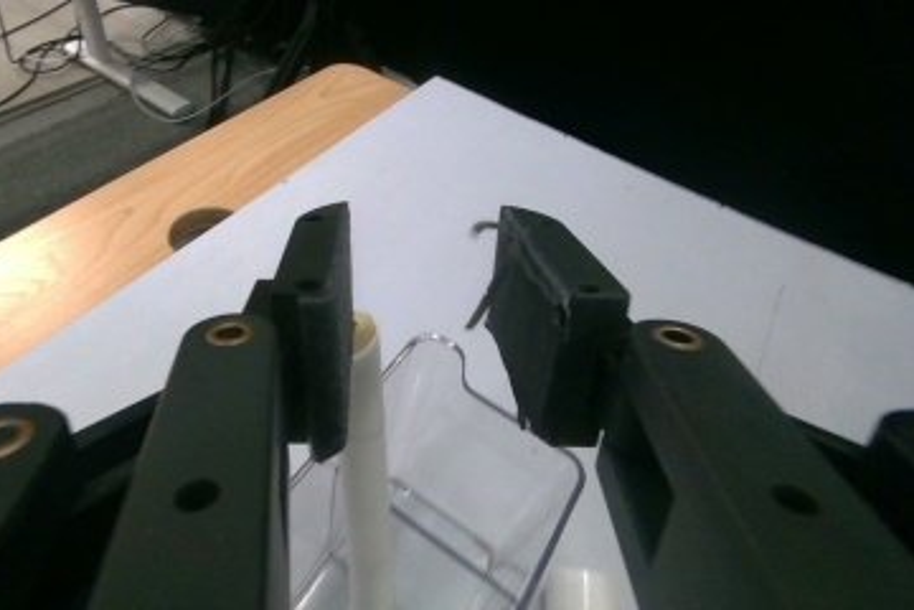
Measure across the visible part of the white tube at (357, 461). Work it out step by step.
Real size ≈ 1.0 cm
Endpoints: (342, 463), (385, 460)
Size in pixels = √((385 − 342)² + (463 − 460)²) = 43 px
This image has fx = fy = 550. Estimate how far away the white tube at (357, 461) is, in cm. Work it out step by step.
Distance = focal length × real size / size in pixels = 550 × 1.0 / 43 = 12.8 cm
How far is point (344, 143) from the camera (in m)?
0.401
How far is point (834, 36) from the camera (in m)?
0.743
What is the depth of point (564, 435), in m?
0.092
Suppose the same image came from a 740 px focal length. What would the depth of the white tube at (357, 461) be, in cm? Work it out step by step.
Distance = focal length × real size / size in pixels = 740 × 1.0 / 43 = 17.2 cm
